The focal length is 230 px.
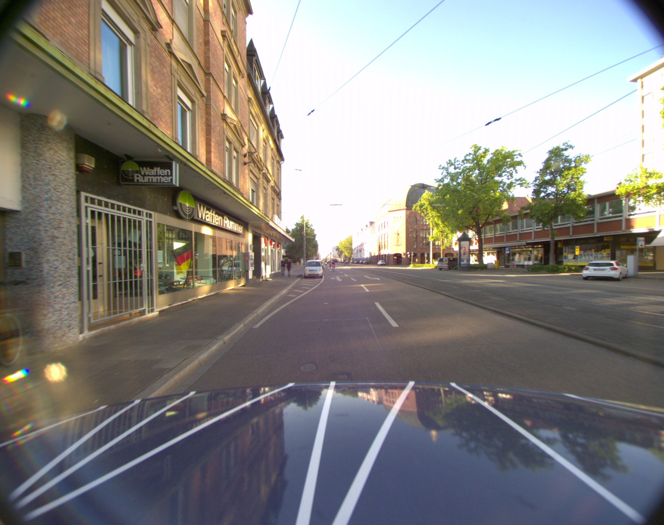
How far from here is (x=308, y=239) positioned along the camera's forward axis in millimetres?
67382

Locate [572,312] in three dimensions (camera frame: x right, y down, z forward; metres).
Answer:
(6.47, 1.28, 6.30)

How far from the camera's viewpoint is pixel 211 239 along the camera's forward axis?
9.21m

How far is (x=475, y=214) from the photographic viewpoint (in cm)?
3388

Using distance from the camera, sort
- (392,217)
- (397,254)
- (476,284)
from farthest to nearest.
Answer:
1. (397,254)
2. (392,217)
3. (476,284)

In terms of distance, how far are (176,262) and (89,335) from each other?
402 centimetres

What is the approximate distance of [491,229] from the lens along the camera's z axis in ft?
128

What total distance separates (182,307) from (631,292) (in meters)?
18.4

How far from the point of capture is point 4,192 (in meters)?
3.38

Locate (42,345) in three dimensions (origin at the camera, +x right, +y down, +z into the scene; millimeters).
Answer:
(-4466, 1235, 3576)

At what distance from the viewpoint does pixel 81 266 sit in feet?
13.9

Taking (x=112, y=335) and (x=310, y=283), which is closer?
(x=112, y=335)

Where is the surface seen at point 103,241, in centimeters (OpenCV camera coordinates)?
(-547, -57, 554)

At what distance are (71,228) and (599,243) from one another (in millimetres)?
43138

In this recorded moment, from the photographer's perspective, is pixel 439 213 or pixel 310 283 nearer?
pixel 310 283

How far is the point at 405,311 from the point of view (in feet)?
23.8

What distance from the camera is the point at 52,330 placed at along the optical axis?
12.0ft

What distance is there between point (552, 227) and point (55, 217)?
115 feet

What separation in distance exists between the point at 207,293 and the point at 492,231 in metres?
48.4

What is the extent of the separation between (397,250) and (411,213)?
11.2m

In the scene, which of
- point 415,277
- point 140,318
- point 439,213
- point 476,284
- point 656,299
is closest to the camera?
point 140,318

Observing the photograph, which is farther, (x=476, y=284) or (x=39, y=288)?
(x=476, y=284)

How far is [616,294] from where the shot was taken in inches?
360
